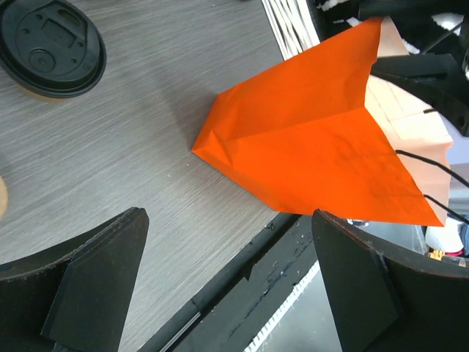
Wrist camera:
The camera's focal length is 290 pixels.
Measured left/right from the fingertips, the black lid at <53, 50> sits 15cm to the left.
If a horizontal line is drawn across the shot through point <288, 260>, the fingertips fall above it.
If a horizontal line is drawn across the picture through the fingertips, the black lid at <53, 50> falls above it.
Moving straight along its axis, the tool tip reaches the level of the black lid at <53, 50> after 16cm.
